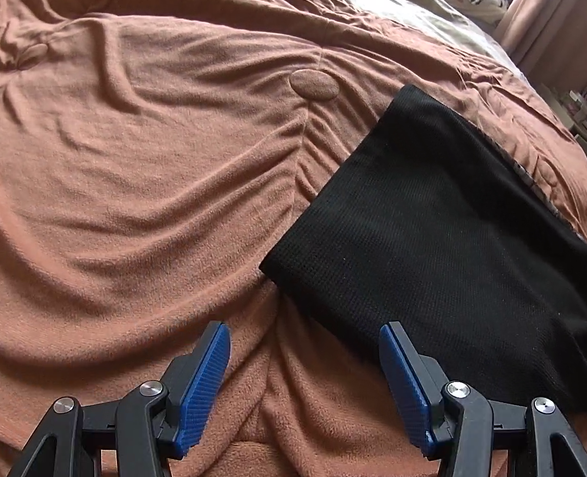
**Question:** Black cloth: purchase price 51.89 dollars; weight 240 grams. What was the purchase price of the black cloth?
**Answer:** 51.89 dollars

**Question:** How far apart are the point at (80, 365) and the point located at (447, 238) in real space, point to point in meters? Number only.
**Answer:** 0.276

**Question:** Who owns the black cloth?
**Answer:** Can't tell from the photo.

**Question:** Can you estimate how far the point located at (104, 207) is from the point at (537, 277) in meters? Number only.
**Answer:** 0.388

**Question:** Say the depth of the point located at (104, 207). (in meters) Number only.
**Answer:** 0.198

**Question:** Of the two, the point at (98, 421) and the point located at (447, 238), which is closest to the camera?
**Answer:** point at (98, 421)

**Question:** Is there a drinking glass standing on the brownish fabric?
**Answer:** No, there isn't.

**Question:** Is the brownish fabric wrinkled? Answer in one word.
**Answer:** Yes

